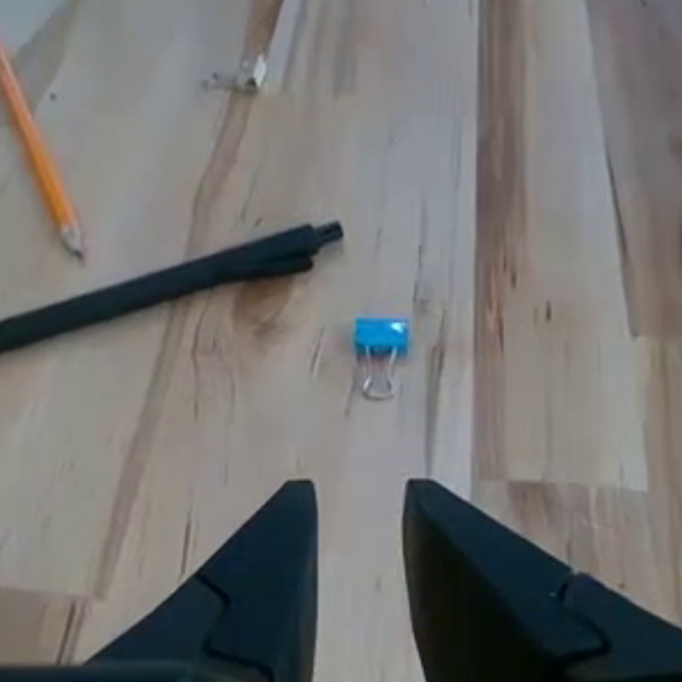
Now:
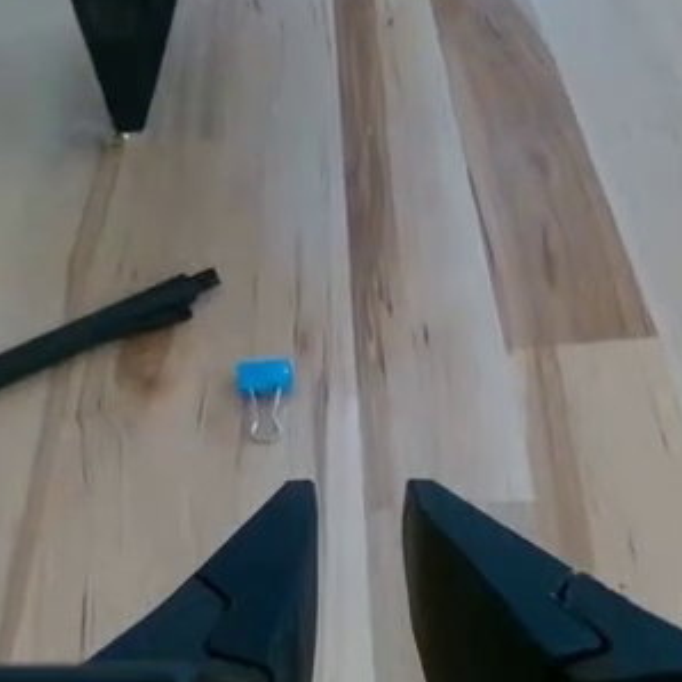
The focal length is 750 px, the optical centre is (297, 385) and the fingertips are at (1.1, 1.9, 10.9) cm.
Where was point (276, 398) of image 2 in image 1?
[391, 357]
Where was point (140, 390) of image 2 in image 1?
[257, 333]
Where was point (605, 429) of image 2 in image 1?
out of view
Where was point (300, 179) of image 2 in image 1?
[431, 143]
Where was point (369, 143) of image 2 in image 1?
[505, 113]
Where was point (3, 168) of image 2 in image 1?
[137, 103]
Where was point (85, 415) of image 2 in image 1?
[201, 351]
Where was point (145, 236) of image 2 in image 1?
[271, 184]
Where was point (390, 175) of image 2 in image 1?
[524, 147]
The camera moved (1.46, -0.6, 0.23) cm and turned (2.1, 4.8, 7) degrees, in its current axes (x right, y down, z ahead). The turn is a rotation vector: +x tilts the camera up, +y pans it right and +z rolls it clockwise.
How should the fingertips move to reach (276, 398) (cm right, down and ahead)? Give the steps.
In image 1: (391, 357)
Lens distortion: small
Without the rotation = (391, 357) rotated by (-2.1, -4.8, -7) degrees = (325, 377)
Shift in x = 325 - 276 = 49 px
Pixels from centre = 325 - 297 = 28 px
Depth = (focal length * move right - pixels from centre * move ahead) / shift = (750 * 1.46 - 28 * 0.23) / 49 = (1095 - 6.44) / 49 = 1088.56 / 49 = 22.2 cm
Right of the camera = (x - centre x) * depth / focal length = (276 - 297) * 22.2 / 750 = -0.6 cm
Down from the camera = (y - centre y) * depth / focal length = (398 - 385) * 22.2 / 750 = 0.4 cm
From the fingertips = (right, down, depth) - fingertips = (-0.6, 0.4, 22.2) - (1.1, 1.9, 10.9) = (-1.7, -1.5, 11.3) cm
Between the fingers? no
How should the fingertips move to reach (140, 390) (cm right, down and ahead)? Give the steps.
In image 1: (257, 333)
Lens distortion: small
Without the rotation = (257, 333) rotated by (-2.1, -4.8, -7) degrees = (189, 369)
Shift in x = 189 - 140 = 49 px
Pixels from centre = 189 - 297 = -108 px
Depth = (focal length * move right - pixels from centre * move ahead) / shift = (750 * 1.46 - (-108) * 0.23) / 49 = (1095 - (-24.84)) / 49 = 1119.84 / 49 = 22.9 cm
Right of the camera = (x - centre x) * depth / focal length = (140 - 297) * 22.9 / 750 = -4.8 cm
Down from the camera = (y - centre y) * depth / focal length = (390 - 385) * 22.9 / 750 = 0.2 cm
From the fingertips = (right, down, depth) - fingertips = (-4.8, 0.2, 22.9) - (1.1, 1.9, 10.9) = (-5.9, -1.7, 12.0) cm
Between the fingers? no
